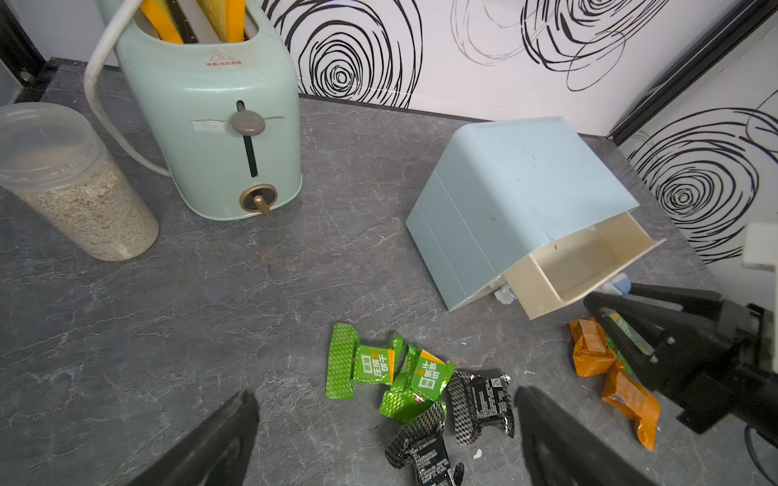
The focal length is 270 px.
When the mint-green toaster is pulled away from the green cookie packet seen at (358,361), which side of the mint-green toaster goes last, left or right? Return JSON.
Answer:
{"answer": "right"}
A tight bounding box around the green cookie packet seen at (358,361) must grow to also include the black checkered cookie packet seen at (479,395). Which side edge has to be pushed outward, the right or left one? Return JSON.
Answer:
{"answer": "right"}
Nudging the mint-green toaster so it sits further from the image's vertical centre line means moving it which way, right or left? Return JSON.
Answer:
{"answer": "left"}
